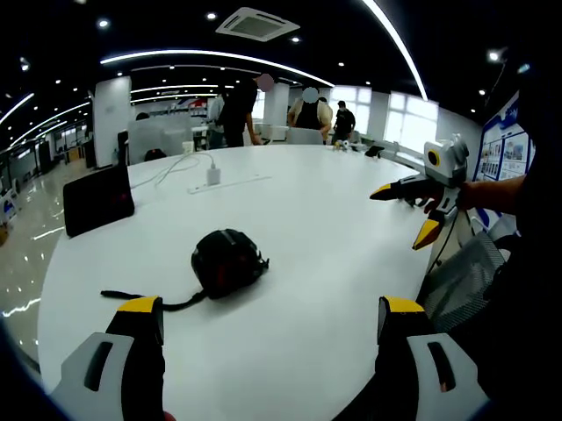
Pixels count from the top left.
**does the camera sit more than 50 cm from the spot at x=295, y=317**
No

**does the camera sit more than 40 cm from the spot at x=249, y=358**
No

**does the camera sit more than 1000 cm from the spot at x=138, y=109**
No

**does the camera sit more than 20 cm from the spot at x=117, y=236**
Yes

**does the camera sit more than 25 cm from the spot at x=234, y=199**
Yes

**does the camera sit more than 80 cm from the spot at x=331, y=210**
No

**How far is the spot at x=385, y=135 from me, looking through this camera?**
456.9 cm

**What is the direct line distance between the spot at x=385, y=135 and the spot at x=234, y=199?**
579.9 cm

